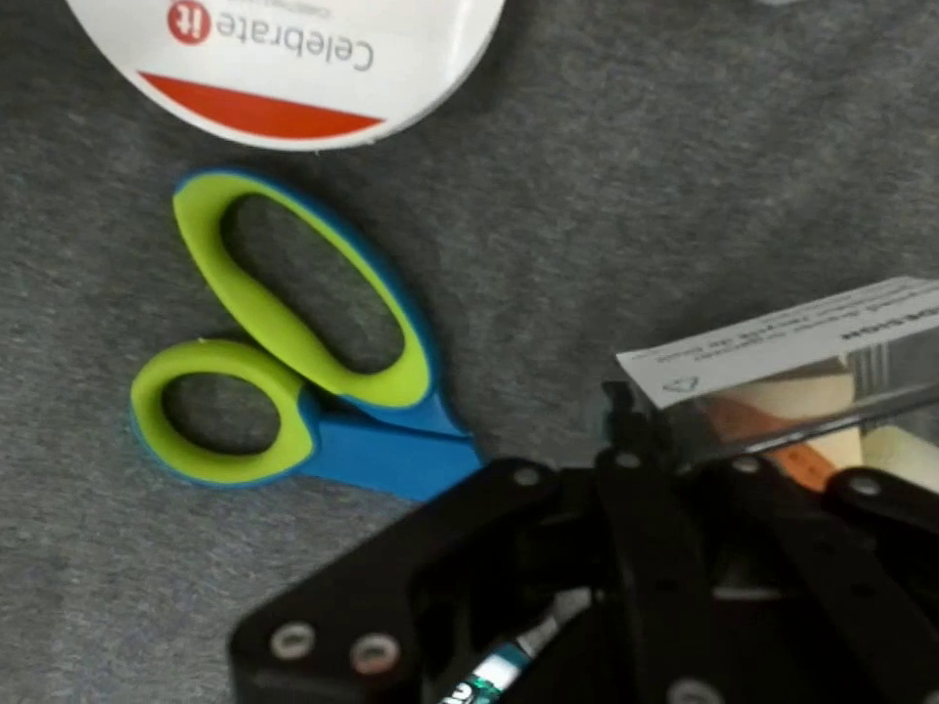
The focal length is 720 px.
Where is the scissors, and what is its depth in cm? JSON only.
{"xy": [393, 448], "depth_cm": 20.2}
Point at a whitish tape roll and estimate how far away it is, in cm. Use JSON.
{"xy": [898, 453], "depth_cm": 19.6}
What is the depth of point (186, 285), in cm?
19.4
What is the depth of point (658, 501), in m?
0.110
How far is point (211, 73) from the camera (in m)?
0.158
